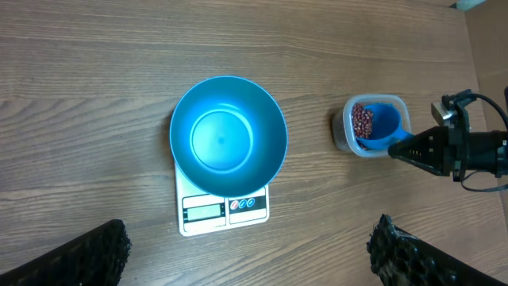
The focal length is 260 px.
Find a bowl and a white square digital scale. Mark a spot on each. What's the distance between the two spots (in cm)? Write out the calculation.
Bowl: at (228, 128), depth ≈ 42.0 cm
White square digital scale: at (210, 214), depth ≈ 41.3 cm
Gap in the image plane ≈ 14.0 cm
Depth gap = 42.0 − 41.3 = 0.7 cm
Distance = √(gap in the image plane² + depth gap²) = √(14.0² + 0.7²) = 14.0 cm
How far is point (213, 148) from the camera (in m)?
0.409
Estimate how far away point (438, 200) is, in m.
0.639
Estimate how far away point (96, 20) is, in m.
0.400
